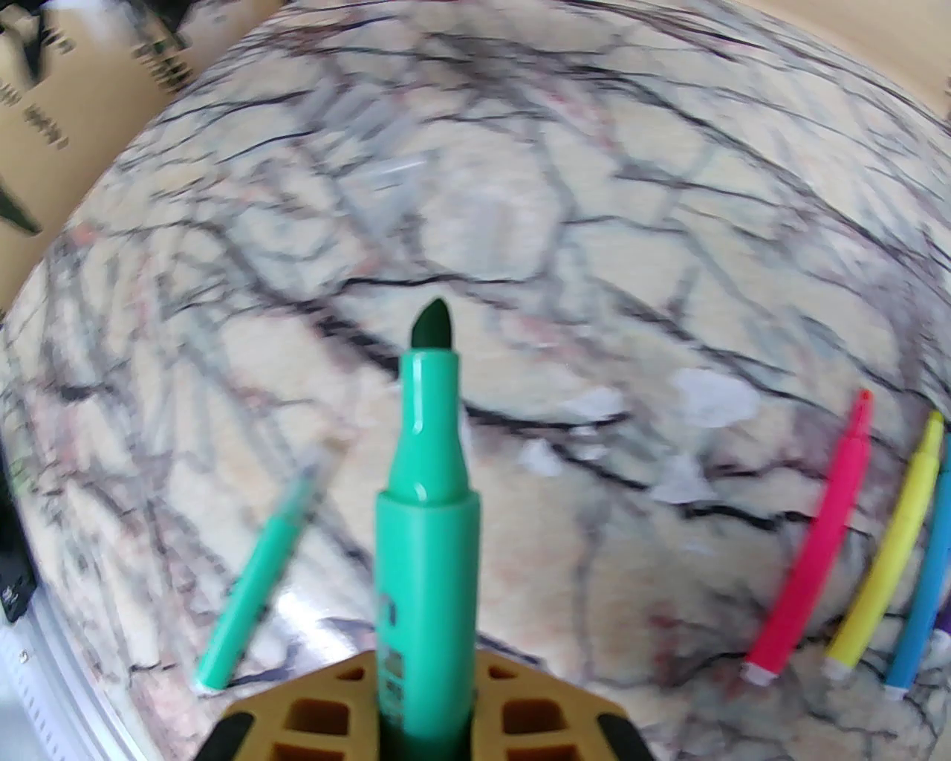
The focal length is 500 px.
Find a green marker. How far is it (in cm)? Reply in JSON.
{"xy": [427, 508], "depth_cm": 5.8}
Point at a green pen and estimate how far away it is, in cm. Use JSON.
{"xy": [249, 595], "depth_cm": 18.7}
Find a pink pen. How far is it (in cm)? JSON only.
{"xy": [767, 659], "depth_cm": 11.9}
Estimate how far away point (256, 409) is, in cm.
23.4
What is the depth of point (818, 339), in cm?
16.2
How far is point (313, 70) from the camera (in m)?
0.350
